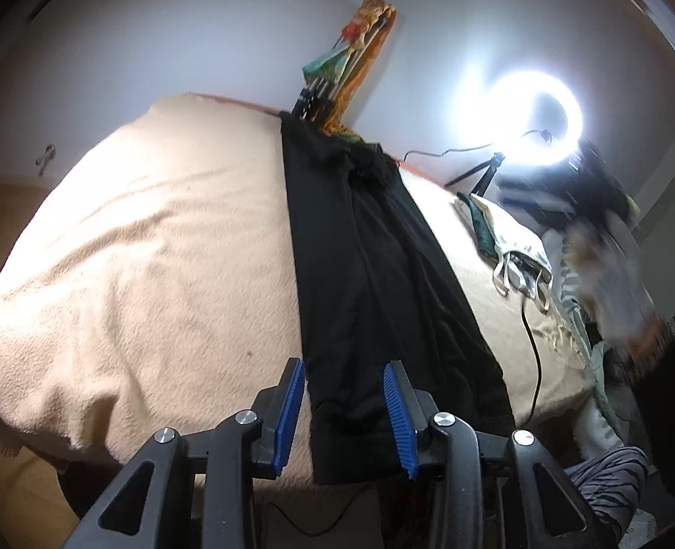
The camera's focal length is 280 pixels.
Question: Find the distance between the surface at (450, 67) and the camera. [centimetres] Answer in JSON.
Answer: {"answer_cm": 46.4}

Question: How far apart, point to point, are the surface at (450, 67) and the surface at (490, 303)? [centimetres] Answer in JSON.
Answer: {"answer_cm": 53.3}

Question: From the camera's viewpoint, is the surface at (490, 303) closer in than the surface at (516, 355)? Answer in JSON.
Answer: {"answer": false}

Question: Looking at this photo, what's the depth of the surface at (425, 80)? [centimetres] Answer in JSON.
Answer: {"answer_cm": 49.7}

